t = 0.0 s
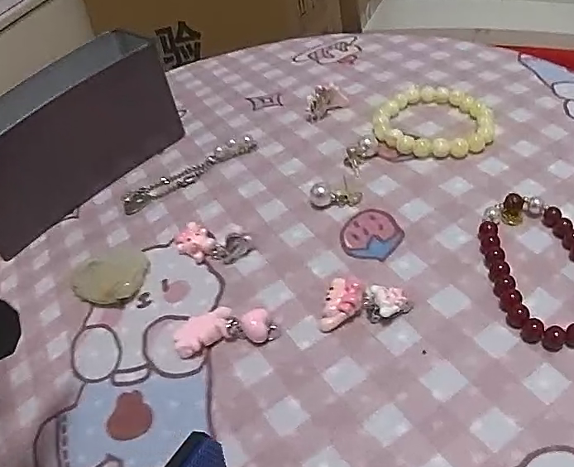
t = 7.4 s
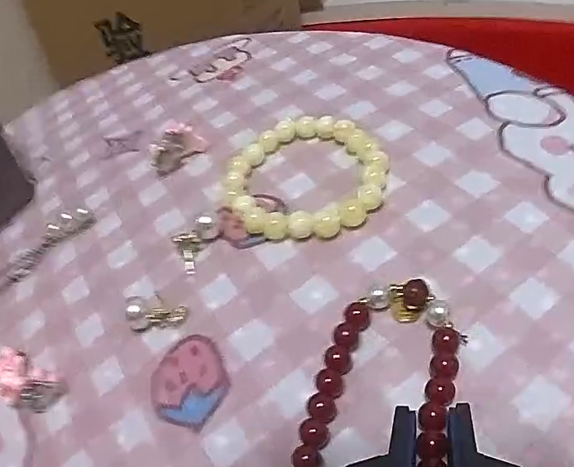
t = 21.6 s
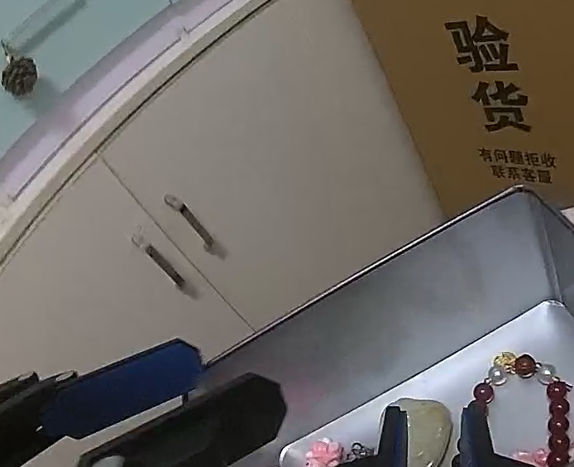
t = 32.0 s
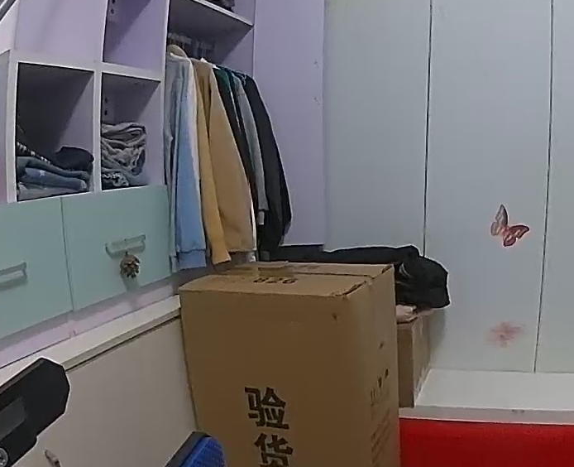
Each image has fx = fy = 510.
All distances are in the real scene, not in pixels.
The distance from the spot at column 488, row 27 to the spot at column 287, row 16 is 0.683 m.
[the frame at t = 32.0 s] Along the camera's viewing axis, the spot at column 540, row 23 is 1.416 m out.
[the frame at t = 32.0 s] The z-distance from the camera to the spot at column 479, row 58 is 1.514 m.
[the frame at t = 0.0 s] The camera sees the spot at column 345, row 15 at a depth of 1.230 m.
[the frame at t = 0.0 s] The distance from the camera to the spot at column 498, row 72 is 0.305 m.
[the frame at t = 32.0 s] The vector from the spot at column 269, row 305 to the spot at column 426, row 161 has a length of 0.828 m.
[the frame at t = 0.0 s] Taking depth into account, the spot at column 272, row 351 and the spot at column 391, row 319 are 0.046 m apart.
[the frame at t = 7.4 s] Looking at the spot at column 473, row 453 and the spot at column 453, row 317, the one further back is the spot at column 453, row 317.
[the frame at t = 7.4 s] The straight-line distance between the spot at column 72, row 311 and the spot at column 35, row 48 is 0.969 m.
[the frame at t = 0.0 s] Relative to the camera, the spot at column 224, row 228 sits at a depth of 0.246 m.
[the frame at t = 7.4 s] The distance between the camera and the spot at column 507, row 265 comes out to 0.149 m.
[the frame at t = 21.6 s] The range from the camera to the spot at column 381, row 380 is 0.204 m.
